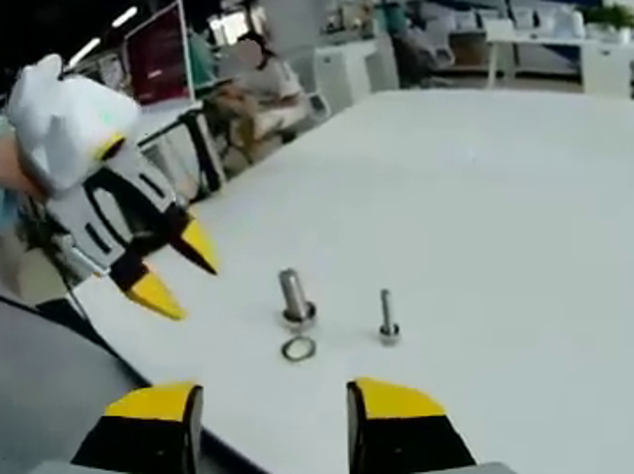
Estimate the camera's range to the spot at x=371, y=44. In centimeters, please. Format: JSON
=> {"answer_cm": 403.9}
Range to the spot at x=294, y=7, in centimeters? Format: JSON
=> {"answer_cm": 527.0}
For this image, determine the depth of the spot at x=411, y=95. In centimeters, please. Format: JSON
=> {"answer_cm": 117.5}
